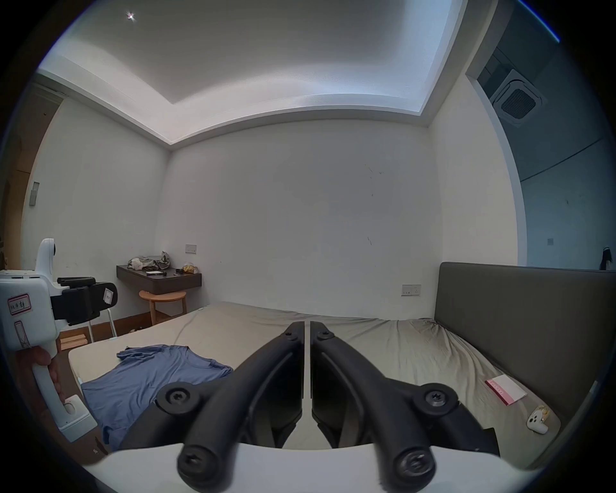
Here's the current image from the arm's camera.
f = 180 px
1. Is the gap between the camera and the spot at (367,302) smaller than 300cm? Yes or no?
Yes.
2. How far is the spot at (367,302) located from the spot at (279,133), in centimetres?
approx 181.3cm
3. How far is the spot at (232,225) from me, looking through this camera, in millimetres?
1657mm.
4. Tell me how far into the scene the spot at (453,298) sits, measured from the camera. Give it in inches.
It's 39.8in away.
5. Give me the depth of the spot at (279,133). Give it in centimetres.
Maybe 162.2cm.
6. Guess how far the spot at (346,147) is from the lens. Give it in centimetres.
148.9cm or so.
